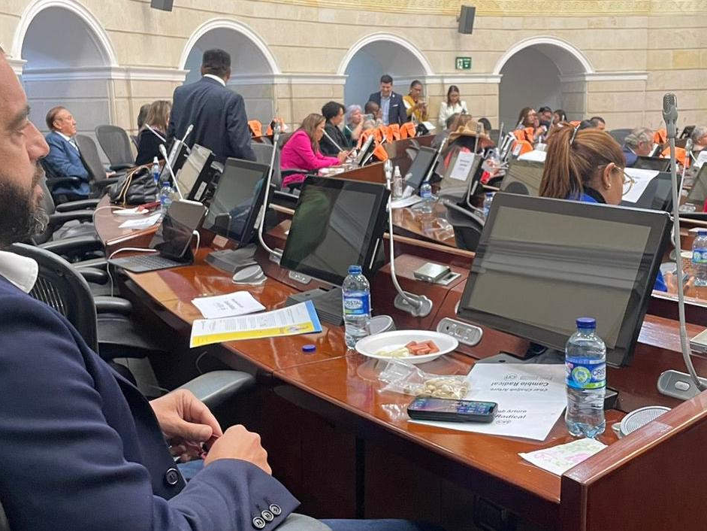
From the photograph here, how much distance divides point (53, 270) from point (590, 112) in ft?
43.9

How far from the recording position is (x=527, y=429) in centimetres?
137

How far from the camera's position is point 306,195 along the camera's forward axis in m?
2.55

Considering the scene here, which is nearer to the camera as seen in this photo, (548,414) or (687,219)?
(548,414)

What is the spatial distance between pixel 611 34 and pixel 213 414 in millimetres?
13669

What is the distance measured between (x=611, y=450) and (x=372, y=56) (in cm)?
1367

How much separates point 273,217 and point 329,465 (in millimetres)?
1250

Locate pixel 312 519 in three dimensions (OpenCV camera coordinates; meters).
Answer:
(-0.06, 0.37, 1.22)

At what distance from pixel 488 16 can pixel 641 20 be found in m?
2.72

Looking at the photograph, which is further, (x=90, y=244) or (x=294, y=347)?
(x=90, y=244)

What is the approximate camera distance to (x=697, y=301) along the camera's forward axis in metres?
1.60

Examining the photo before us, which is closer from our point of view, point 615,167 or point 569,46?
point 615,167

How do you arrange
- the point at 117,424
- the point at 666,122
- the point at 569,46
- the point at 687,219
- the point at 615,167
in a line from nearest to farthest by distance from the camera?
the point at 117,424 < the point at 666,122 < the point at 615,167 < the point at 687,219 < the point at 569,46

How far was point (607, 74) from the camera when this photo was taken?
14143mm

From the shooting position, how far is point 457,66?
1316 centimetres

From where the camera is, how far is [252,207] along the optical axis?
9.69 ft

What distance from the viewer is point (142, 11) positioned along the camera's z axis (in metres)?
9.49

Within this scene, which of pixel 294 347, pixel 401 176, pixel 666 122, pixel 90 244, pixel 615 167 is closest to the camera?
pixel 666 122

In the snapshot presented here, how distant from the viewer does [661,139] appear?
8.91m

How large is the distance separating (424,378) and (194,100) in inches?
150

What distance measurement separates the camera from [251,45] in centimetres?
1106

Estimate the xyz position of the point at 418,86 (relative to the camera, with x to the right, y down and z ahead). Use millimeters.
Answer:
(911, -2521, 11851)

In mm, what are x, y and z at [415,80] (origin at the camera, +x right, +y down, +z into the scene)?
(935, -2795, 12765)
